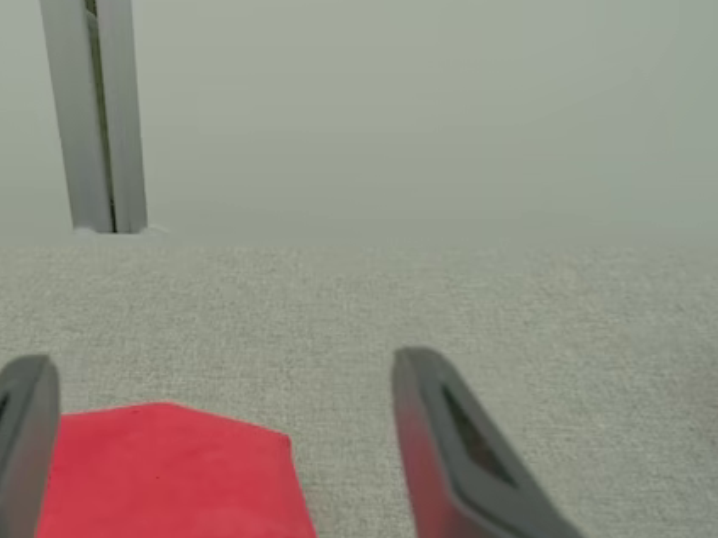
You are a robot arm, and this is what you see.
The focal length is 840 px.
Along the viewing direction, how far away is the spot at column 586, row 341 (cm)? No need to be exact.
39

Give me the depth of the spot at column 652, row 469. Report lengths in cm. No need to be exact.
32

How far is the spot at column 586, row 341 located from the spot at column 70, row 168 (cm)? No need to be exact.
55

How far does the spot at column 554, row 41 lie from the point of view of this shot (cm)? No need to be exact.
74

